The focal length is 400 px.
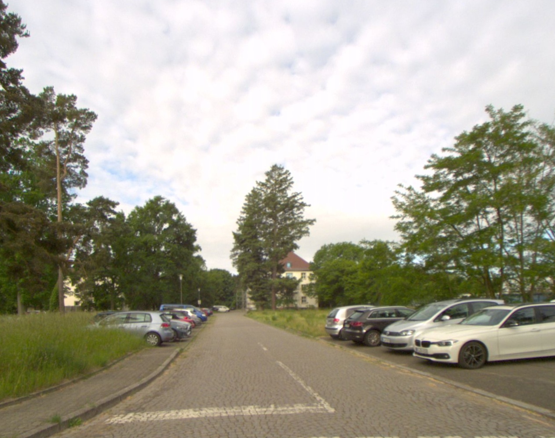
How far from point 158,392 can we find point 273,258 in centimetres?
7205

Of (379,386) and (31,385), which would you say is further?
(379,386)

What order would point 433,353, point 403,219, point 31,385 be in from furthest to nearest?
point 403,219, point 433,353, point 31,385

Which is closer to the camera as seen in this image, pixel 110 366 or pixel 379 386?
pixel 379 386

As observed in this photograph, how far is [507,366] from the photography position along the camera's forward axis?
10023 millimetres

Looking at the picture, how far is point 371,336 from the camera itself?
14.2 metres

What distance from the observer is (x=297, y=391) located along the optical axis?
7267 millimetres

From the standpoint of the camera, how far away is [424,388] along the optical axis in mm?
8084

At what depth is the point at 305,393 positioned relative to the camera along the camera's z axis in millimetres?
7149

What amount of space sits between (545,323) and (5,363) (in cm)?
1188

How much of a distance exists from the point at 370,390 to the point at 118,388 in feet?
16.7

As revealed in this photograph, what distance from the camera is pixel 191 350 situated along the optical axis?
15.1m

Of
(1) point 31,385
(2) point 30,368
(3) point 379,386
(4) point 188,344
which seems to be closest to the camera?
(1) point 31,385

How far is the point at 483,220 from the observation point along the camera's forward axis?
833 inches

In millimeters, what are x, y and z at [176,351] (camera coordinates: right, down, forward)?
(-3753, 4765, 13701)

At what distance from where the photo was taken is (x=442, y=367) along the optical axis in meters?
9.20

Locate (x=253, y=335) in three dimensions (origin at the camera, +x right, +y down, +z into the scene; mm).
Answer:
(-1388, 6367, 21198)

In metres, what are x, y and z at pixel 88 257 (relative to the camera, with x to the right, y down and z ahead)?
(-30.24, 6.01, 61.32)

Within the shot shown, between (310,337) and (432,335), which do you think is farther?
(310,337)

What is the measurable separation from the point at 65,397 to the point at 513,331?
381 inches

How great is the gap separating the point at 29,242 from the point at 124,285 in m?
65.1

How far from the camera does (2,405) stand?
5.49 m

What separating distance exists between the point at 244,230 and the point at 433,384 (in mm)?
73143
